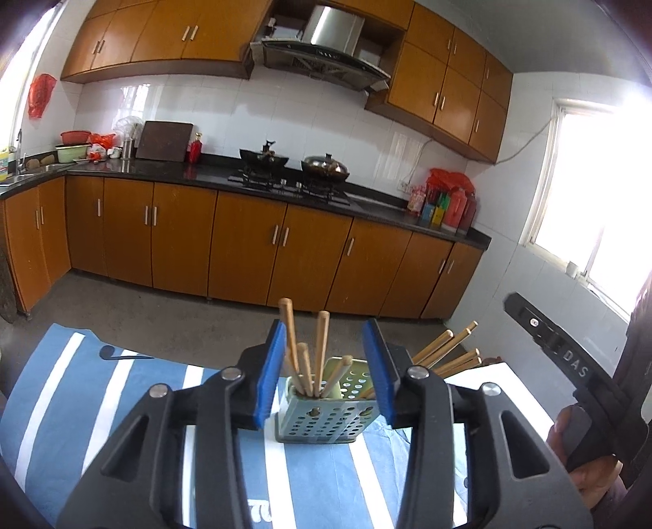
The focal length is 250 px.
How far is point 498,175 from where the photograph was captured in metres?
1.605

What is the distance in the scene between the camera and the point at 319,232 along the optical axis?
1389 millimetres

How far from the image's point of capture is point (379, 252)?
1.527 metres

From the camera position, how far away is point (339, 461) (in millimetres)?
289

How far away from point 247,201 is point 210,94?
0.993 meters

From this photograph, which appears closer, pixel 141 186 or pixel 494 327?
pixel 141 186

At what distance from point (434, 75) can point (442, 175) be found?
854 mm

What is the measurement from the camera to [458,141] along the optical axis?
1540 mm

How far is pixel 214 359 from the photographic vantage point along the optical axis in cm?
110.6

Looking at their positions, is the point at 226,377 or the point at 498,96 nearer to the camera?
the point at 226,377

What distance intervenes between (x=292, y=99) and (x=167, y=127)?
928mm

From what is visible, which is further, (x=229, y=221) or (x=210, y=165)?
(x=210, y=165)

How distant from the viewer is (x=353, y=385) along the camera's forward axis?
32.2 cm

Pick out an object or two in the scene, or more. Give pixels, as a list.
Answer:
- blue-striped cloth [102, 391]

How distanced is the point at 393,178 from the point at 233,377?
2.065 metres

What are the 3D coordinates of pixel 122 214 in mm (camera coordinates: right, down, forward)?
(-1157, -294, 1060)

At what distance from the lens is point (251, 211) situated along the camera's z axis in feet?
4.110

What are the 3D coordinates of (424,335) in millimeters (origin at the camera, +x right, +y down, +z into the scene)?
(778, 545, 1807)
